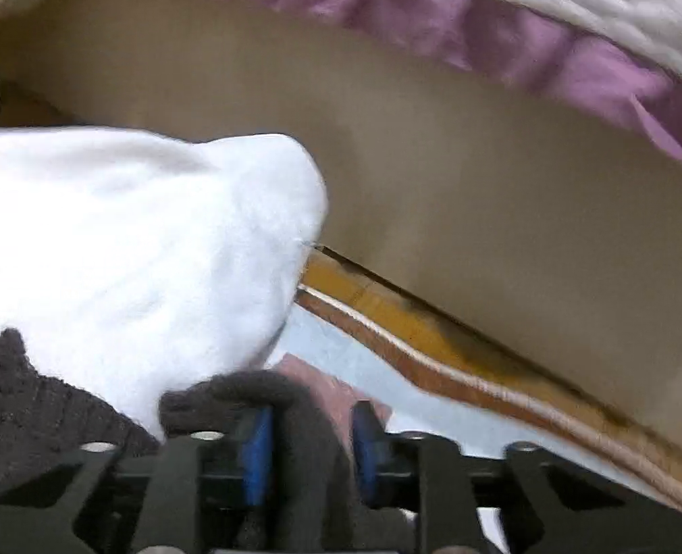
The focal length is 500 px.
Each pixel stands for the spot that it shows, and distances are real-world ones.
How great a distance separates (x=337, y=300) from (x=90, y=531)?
0.919 ft

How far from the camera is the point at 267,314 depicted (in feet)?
0.837

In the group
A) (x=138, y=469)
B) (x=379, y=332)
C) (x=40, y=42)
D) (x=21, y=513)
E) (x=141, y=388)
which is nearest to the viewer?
(x=21, y=513)

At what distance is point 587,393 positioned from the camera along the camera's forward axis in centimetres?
33.8

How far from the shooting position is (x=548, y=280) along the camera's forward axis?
0.321 metres

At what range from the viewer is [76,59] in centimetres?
40.3

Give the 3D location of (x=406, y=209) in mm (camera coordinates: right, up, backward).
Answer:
(46, 47, -346)

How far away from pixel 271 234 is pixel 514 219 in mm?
157

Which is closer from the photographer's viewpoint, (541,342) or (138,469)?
(138,469)

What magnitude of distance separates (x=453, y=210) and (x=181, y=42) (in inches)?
9.68

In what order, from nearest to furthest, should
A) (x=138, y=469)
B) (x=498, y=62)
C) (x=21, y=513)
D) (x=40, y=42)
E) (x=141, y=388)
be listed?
(x=21, y=513) → (x=138, y=469) → (x=141, y=388) → (x=498, y=62) → (x=40, y=42)

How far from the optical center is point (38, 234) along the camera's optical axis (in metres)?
0.188

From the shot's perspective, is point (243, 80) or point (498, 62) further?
point (243, 80)

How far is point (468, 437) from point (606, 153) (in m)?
0.189

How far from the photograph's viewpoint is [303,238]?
1.016 feet

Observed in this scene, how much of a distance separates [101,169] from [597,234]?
0.294 metres

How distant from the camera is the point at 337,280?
0.359 meters

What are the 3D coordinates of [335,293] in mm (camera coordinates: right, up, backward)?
(-4, -11, -347)

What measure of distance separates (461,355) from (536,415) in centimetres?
6.7

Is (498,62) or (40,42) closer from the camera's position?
(498,62)

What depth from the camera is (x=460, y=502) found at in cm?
7.6

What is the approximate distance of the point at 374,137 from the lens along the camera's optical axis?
33.2cm

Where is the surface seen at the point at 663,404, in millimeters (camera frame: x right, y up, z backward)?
(243, -90, -312)
